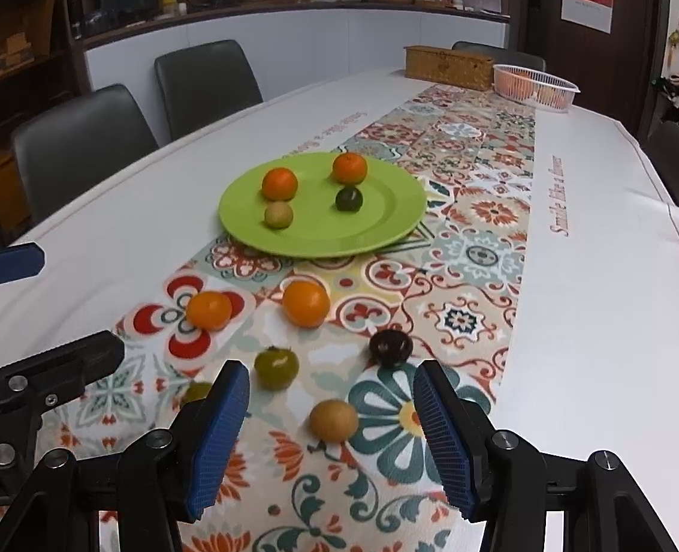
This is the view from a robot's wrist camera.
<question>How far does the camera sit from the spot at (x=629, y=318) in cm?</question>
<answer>26.6 centimetres</answer>
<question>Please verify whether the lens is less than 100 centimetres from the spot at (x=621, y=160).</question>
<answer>Yes</answer>
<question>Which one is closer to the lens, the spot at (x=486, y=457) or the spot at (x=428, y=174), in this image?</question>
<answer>The spot at (x=486, y=457)</answer>
